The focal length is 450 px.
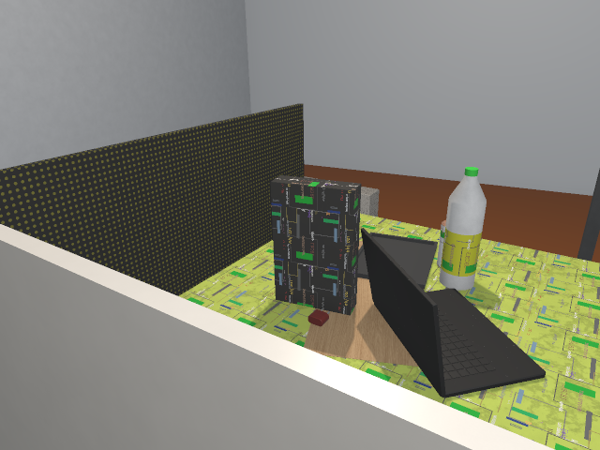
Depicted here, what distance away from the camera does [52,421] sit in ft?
1.701

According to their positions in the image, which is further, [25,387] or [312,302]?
[312,302]

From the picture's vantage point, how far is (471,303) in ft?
3.513

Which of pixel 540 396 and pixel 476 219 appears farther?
pixel 476 219

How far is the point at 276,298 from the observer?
3.665 ft

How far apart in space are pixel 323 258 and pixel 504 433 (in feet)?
2.665

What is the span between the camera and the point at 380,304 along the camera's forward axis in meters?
1.034

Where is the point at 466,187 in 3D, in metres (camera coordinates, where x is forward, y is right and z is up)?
(1.068, 0.398, 0.089)

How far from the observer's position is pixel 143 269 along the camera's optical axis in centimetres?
118.2

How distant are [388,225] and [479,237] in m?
0.468

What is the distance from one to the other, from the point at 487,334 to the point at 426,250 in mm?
427

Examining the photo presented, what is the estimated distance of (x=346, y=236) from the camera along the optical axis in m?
0.978

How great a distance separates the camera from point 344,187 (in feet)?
3.114

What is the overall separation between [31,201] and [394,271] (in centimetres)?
74.0

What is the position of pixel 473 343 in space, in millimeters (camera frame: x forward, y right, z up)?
(931, 363, -247)

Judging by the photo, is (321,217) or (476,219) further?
(476,219)

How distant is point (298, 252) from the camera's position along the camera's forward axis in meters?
1.041
